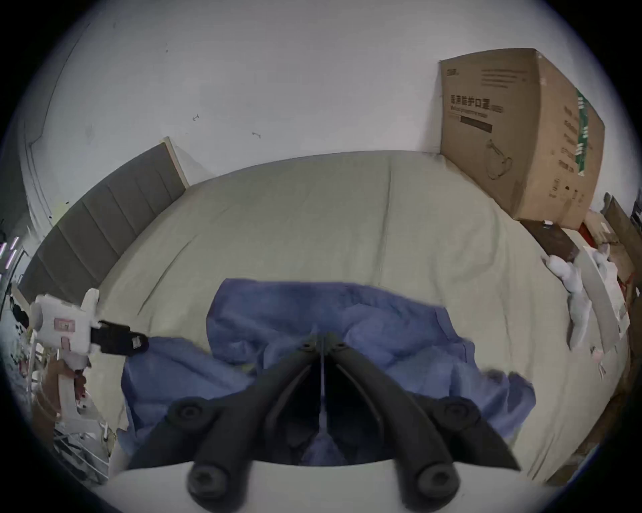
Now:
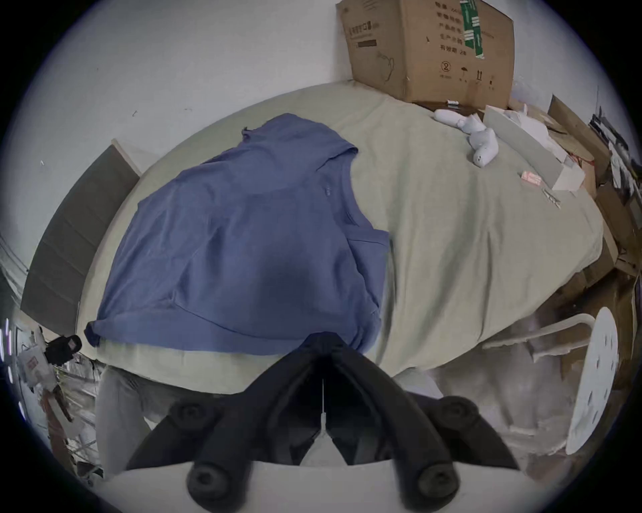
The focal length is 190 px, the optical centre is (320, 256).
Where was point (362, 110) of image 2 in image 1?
[482, 230]
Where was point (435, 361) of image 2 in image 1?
out of view
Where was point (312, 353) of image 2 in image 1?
on the gripper
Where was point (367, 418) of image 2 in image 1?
on the gripper
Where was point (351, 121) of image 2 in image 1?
[480, 255]
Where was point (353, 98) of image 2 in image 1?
[462, 196]
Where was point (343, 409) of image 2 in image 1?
on the gripper
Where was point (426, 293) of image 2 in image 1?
out of view
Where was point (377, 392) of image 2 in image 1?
on the gripper
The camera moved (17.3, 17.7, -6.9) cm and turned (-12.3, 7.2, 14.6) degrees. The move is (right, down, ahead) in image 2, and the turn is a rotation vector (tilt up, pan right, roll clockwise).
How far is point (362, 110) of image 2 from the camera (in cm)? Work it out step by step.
Same point in image 1: (482, 230)
Lens distortion: too large to triangulate
Estimated depth ≈ 39.7 cm
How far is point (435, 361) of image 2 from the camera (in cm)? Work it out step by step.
Same point in image 1: out of view, so can't triangulate
Estimated depth ≈ 13.4 cm
